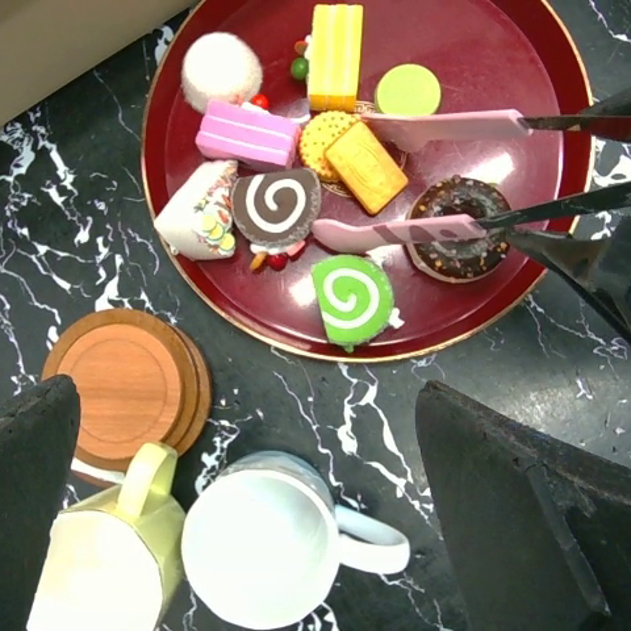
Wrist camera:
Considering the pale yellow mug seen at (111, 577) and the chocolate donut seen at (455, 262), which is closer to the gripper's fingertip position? The pale yellow mug.
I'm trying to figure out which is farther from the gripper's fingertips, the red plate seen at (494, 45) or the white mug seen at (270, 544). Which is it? The red plate.
